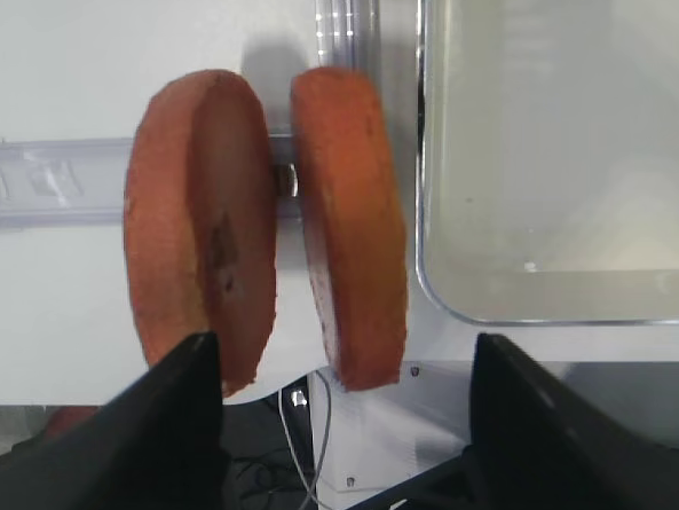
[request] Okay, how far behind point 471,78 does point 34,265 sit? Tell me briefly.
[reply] 4.4 centimetres.
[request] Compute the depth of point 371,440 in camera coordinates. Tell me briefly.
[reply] Somewhere near 57.9 centimetres.
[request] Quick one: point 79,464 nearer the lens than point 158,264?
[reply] yes
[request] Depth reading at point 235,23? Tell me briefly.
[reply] Point 235,23 sits about 19.6 centimetres away.
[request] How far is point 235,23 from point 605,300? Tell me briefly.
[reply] Close to 17.4 centimetres.
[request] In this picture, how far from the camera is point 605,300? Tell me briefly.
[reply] It's roughly 22.0 centimetres from the lens.
